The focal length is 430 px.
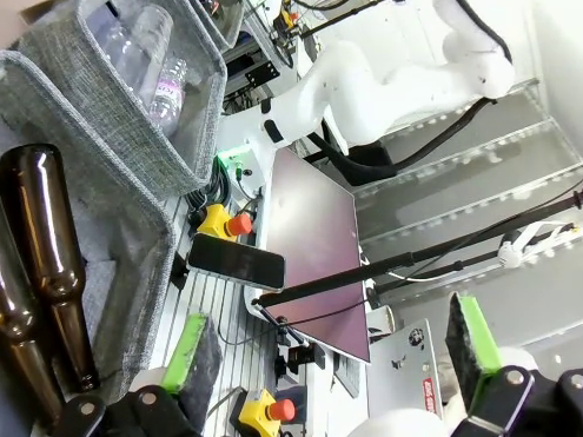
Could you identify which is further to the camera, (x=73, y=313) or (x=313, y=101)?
(x=313, y=101)

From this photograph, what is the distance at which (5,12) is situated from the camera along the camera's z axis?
32.9 cm

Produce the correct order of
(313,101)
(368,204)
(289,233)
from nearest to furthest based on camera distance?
1. (313,101)
2. (289,233)
3. (368,204)

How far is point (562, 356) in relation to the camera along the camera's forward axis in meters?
2.33

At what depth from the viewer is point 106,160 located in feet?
1.07

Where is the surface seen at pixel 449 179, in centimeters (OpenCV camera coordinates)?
(129.5, -30.8, 333.0)

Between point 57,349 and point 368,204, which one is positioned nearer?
point 57,349

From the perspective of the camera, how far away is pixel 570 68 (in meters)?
2.70

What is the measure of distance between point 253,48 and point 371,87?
1385 millimetres

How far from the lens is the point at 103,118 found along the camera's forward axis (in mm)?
338

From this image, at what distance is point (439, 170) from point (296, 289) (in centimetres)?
301.4

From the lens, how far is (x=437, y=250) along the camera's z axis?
62.2cm

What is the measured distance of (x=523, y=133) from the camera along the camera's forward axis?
10.552 ft

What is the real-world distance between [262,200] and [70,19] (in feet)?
2.50

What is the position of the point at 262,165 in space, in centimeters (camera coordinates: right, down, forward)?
(-6.8, -12.3, 98.2)

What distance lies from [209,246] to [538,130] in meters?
3.43

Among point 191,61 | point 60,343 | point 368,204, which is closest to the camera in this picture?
point 60,343

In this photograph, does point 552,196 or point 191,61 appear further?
point 552,196

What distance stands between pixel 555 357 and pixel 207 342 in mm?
2987

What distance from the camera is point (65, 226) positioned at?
0.29m

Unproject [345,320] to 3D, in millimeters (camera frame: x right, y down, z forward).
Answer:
(131, 245, 999)

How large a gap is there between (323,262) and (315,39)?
1741 mm

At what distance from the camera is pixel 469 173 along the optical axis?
10.694ft
